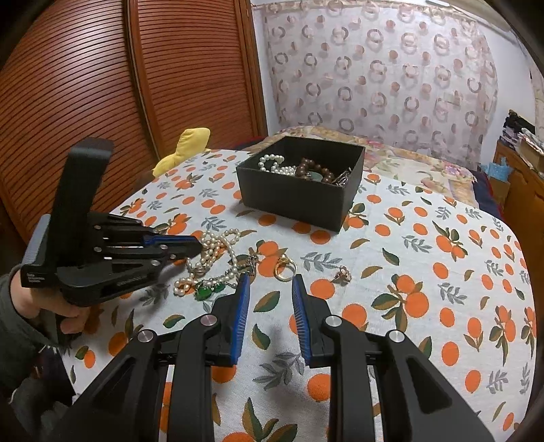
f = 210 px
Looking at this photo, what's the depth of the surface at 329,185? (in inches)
approximately 7.3 in
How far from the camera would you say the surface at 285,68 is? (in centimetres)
approximately 169.3 cm
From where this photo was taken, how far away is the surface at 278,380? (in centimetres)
approximately 11.7 cm
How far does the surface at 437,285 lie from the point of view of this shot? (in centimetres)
approximately 14.9 cm
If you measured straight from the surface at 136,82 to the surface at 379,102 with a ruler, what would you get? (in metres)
approximately 1.883 m
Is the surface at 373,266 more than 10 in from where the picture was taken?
nope
